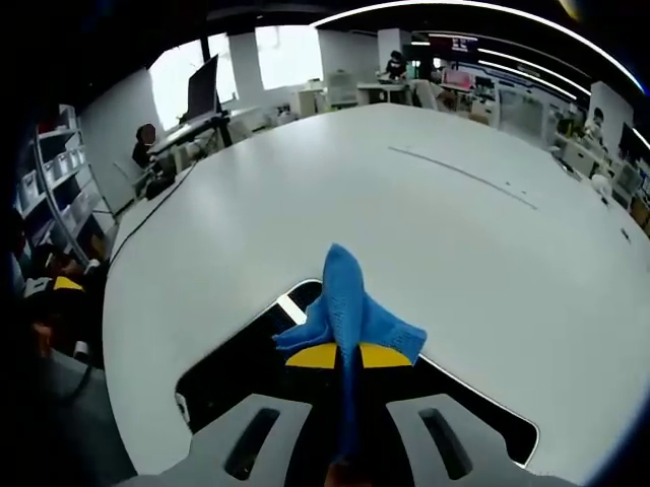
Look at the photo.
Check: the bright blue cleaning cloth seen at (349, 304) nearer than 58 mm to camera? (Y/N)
N

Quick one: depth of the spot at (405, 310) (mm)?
about 145 mm

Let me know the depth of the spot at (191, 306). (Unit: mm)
about 162 mm

